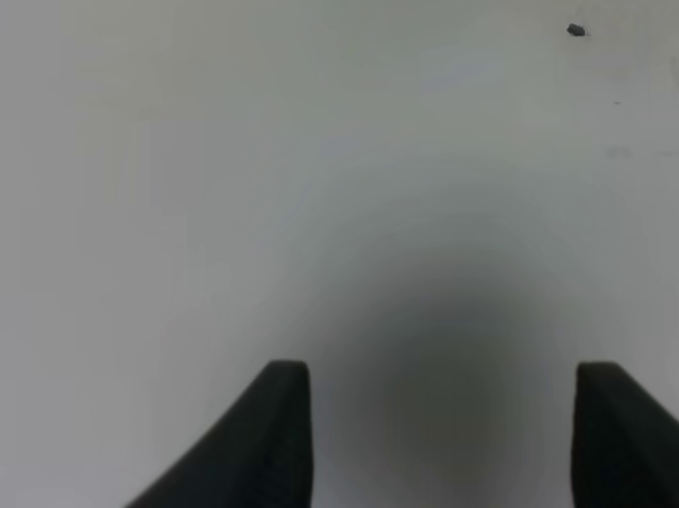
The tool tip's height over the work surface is 0.213 meters.
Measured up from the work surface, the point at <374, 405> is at 0.000 meters.
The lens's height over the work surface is 0.335 meters.
